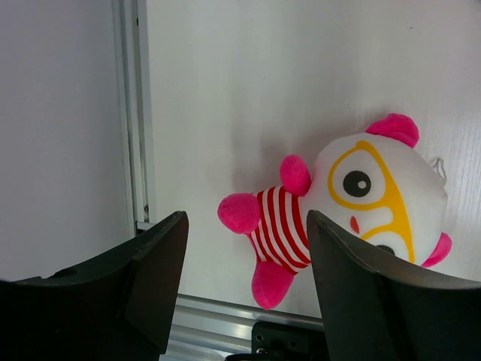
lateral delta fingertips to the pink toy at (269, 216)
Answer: right 2.1 centimetres
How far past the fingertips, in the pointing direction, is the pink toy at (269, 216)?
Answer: 6.3 centimetres
